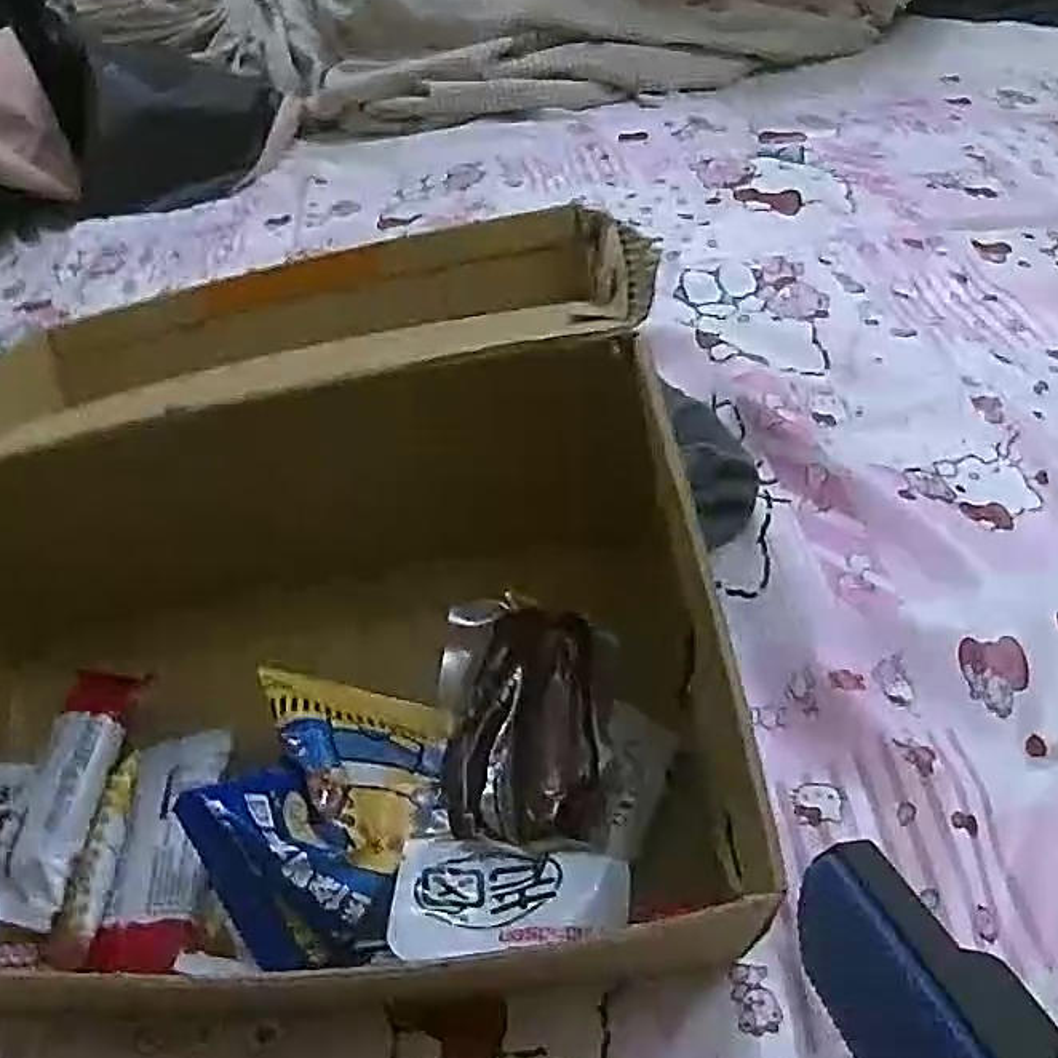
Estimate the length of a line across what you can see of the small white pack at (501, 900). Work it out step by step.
Physical size: about 7.1 cm
Edges: (392, 900), (628, 900)
Size in pixels = 628 - 392 = 236 px
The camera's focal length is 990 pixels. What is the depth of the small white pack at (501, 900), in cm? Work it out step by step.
Distance from the camera = focal length * physical size / size in pixels = 990 * 7.1 / 236 = 29.8 cm
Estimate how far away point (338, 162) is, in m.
0.93
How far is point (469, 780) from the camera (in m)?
0.31
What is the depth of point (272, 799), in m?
0.29
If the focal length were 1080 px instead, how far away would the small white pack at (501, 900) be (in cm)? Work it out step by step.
Distance from the camera = focal length * physical size / size in pixels = 1080 * 7.1 / 236 = 32.5 cm
